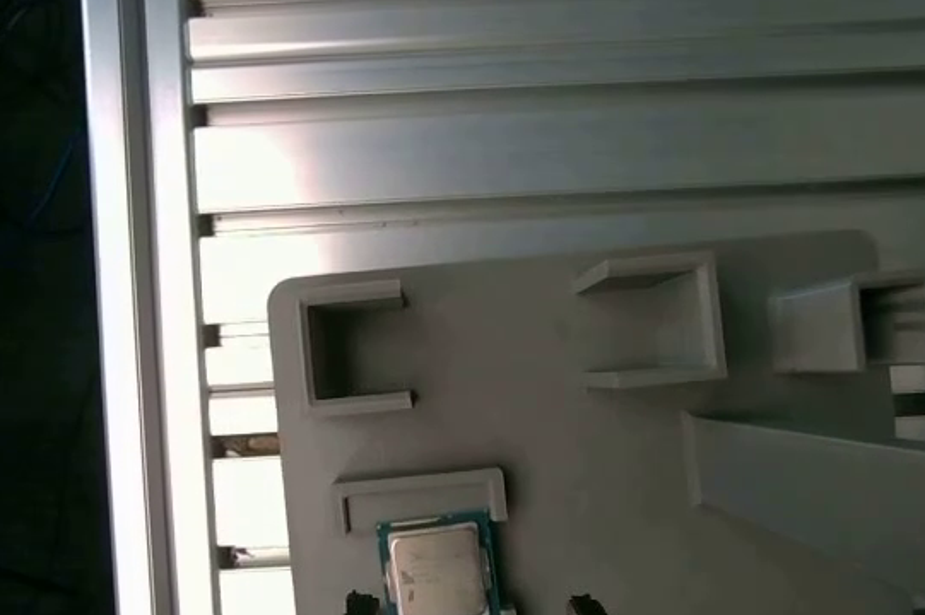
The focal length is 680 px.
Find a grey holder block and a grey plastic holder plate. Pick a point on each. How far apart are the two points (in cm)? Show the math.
Grey holder block: pixel (669, 292), depth ≈ 22.4 cm
Grey plastic holder plate: pixel (493, 345), depth ≈ 23.6 cm
Gap in the image plane ≈ 6.0 cm
Depth gap = 23.6 - 22.4 = 1.2 cm
Total distance = √(gap in the image plane² + depth gap²) = √(6.0² + 1.2²) = 6.1 cm
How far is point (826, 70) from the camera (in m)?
0.246
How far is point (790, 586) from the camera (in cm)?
23.9
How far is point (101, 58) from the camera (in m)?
0.239
